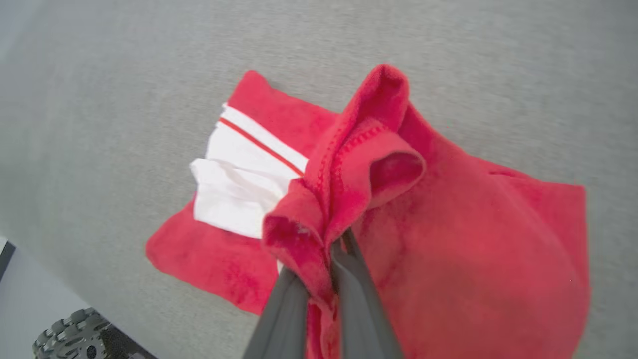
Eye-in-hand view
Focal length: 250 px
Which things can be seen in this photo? Red and white fabric, dark gripper fingers, a grey surface and a dark, ridged object.
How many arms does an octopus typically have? An octopus typically has eight arms.
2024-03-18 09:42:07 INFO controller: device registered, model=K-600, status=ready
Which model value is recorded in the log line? K-600
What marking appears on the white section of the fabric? A thin red stripe runs across the white section of the fabric.
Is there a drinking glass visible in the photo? No, there is no drinking glass visible in the photo.
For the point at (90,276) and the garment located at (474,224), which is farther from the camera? the point at (90,276)
